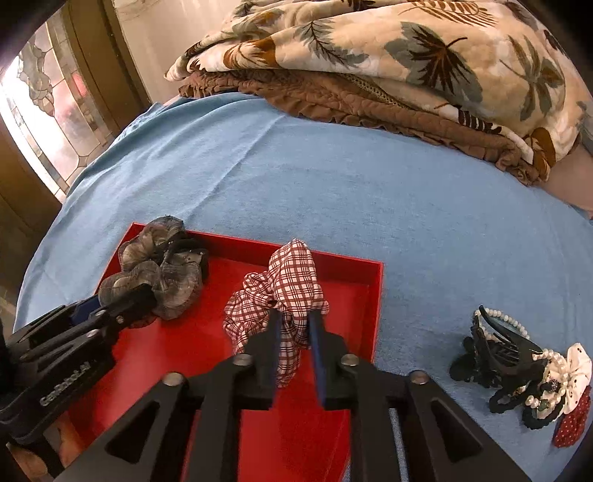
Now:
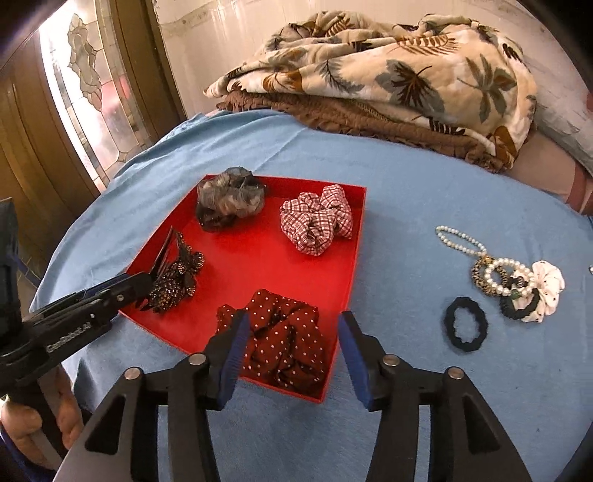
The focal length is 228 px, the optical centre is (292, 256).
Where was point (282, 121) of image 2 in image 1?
[251, 107]
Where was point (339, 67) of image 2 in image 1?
[330, 30]
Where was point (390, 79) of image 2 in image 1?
[408, 49]
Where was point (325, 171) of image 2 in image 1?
[310, 197]
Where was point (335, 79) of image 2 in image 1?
[323, 46]
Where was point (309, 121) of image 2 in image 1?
[288, 105]
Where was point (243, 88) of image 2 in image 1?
[202, 67]
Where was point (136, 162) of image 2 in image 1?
[85, 176]
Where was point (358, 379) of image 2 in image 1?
on the gripper
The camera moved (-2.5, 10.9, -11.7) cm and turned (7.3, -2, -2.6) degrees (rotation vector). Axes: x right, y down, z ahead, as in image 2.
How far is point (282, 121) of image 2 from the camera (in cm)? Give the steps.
Same point in image 1: (251, 107)
Lens distortion: too large to triangulate
Depth ≈ 48.7 cm
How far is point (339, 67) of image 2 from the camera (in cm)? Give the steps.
Same point in image 1: (330, 30)
Lens distortion: too large to triangulate
Depth ≈ 36.2 cm
